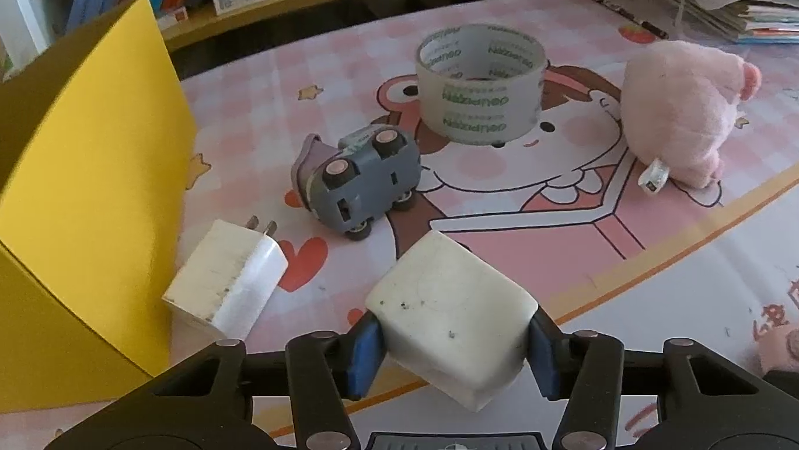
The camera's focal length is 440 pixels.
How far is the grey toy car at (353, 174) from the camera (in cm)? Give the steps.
Physical span ≈ 5.9 cm
Endpoints: (309, 210), (405, 133)
Apparent span = √((405 − 309)² + (210 − 133)²) = 123 px
Depth = focal length × physical span ÷ apparent span = 440 × 5.9 ÷ 123 = 21.1 cm
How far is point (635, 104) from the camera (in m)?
0.22
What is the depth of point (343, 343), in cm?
10.6
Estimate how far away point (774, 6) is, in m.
0.34
